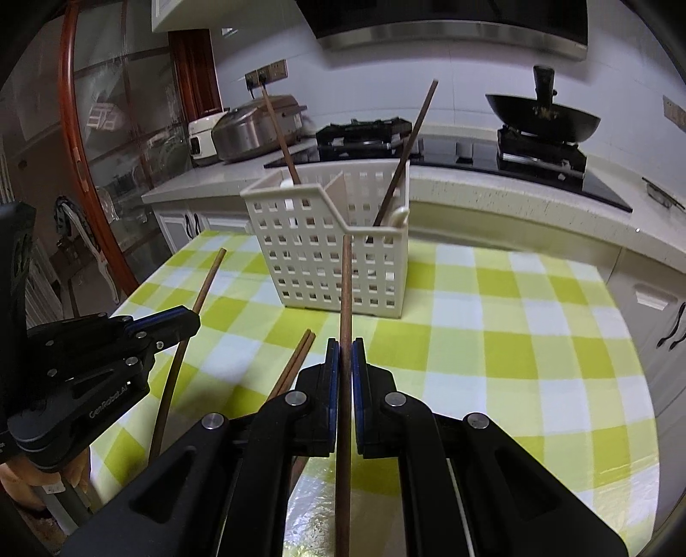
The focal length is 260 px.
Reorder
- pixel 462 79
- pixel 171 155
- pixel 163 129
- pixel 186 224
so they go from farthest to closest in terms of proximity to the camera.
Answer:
pixel 171 155 > pixel 163 129 > pixel 186 224 > pixel 462 79

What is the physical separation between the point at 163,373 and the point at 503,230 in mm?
504

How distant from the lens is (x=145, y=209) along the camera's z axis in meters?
1.038

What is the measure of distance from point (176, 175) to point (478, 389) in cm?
160.7

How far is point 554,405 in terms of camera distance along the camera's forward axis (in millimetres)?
161

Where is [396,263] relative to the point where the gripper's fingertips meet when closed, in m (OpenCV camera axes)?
(0.044, -0.054, 0.100)

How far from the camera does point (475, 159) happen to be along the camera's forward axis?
42.4cm

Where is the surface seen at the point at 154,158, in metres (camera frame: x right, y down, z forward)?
(-0.996, -0.654, 1.006)

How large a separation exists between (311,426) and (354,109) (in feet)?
3.506

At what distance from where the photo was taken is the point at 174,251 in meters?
1.038

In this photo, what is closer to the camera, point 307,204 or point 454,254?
point 307,204

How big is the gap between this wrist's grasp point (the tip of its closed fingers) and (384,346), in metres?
0.130

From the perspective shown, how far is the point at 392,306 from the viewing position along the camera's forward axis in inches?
10.45

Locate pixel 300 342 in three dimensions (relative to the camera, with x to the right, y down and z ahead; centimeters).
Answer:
(-4.5, 6.1, 26.3)

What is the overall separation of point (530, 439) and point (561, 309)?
178mm

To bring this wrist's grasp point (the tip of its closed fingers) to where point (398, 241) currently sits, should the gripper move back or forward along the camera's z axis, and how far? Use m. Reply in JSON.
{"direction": "forward", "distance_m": 0.086}

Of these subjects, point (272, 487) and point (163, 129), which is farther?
point (163, 129)

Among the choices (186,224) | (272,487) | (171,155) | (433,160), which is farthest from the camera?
(171,155)

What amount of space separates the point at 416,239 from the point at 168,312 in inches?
15.42

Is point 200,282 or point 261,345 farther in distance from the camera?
point 200,282

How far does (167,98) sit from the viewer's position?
0.912 m

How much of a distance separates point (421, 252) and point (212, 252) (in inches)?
15.02

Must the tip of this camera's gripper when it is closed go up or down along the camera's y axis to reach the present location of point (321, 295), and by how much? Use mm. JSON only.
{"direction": "up", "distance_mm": 24}

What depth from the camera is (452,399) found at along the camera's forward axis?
0.194 meters

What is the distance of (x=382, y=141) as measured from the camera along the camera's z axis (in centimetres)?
56.6

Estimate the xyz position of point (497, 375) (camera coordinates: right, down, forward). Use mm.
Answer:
(139, 84, 202)

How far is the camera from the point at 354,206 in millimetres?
287
